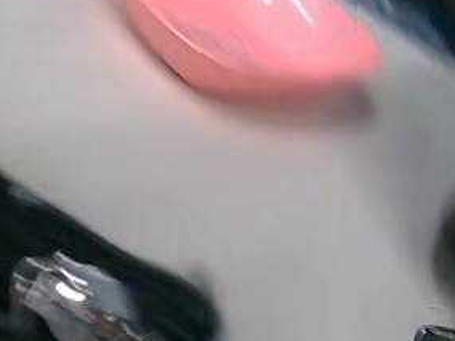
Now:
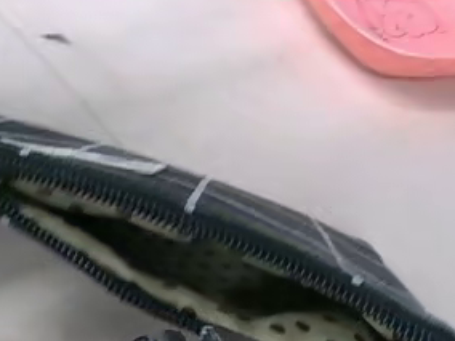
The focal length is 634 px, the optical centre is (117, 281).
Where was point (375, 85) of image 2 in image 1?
[198, 101]
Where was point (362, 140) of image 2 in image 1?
[190, 147]
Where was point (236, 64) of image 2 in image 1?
[58, 68]
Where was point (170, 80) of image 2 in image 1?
out of view
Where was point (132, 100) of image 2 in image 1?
out of view
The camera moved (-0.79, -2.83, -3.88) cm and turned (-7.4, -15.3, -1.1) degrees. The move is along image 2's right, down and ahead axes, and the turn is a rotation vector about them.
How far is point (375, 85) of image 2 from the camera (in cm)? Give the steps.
In image 1: (198, 101)
Lens distortion: small
With the camera's turn undone = (198, 101) rotated by (7.4, 15.3, 1.1) degrees = (395, -6)
Disparity in y = -6 - 85 = -91 px
Pixels from centre = -6 - 281 = -287 px
Depth = (focal length * move down - pixels from centre * move ahead) / disparity = (634 * (-2.83) - (-287) * (-3.88)) / (-91) = (-1794.22 - 1113.56) / (-91) = -2907.78 / (-91) = 32.0 cm
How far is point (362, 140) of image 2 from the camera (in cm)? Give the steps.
In image 1: (190, 147)
Lens distortion: small
With the camera's turn undone = (190, 147) rotated by (7.4, 15.3, 1.1) degrees = (382, 48)
Disparity in y = 48 - 140 = -92 px
Pixels from centre = 48 - 281 = -233 px
Depth = (focal length * move down - pixels from centre * move ahead) / disparity = (634 * (-2.83) - (-233) * (-3.88)) / (-92) = (-1794.22 - 904.04) / (-92) = -2698.26 / (-92) = 29.3 cm
